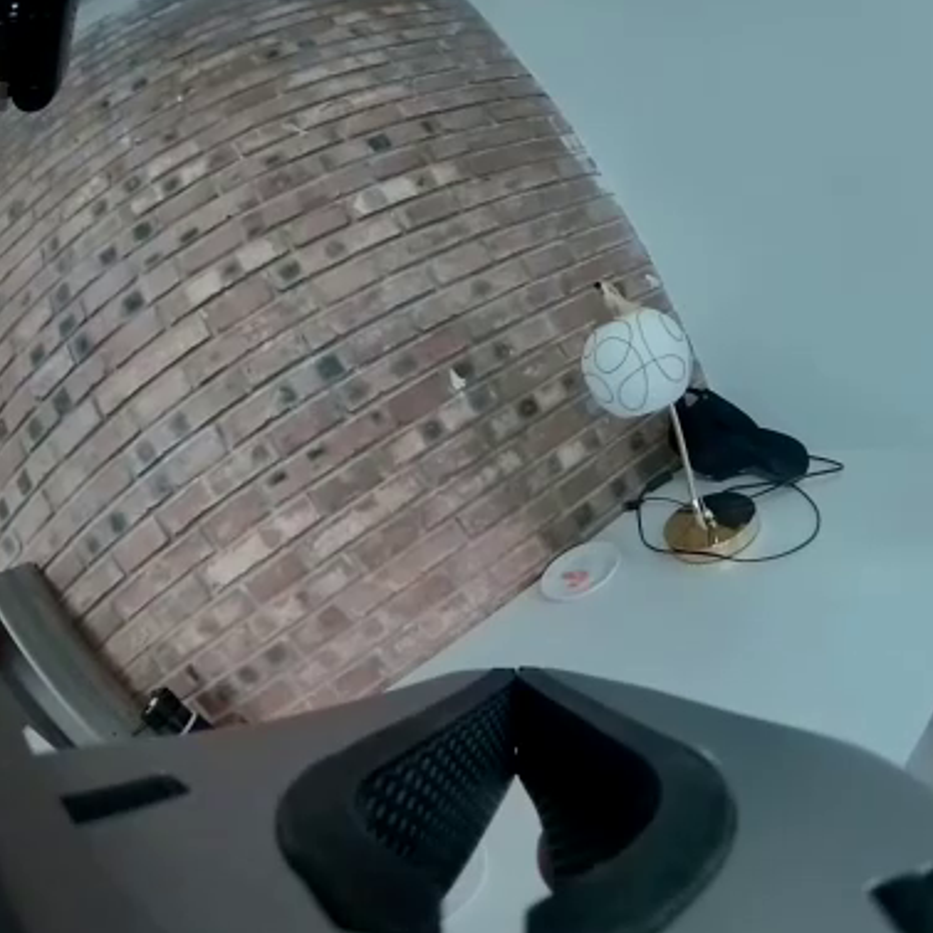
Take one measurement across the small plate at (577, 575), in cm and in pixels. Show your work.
True size ≈ 15.4 cm
Edge pixels: (540, 591), (617, 552)
Size in the image = √((617 − 540)² + (591 − 552)²) = 86 px
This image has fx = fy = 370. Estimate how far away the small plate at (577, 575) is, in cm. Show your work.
Depth = focal length × true size ÷ size in the image = 370 × 15.4 ÷ 86 = 66.3 cm
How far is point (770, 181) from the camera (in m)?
0.436
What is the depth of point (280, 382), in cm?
52.6
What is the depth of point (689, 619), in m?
0.435
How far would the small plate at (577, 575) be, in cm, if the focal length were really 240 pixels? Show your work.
Depth = focal length × true size ÷ size in the image = 240 × 15.4 ÷ 86 = 43.0 cm
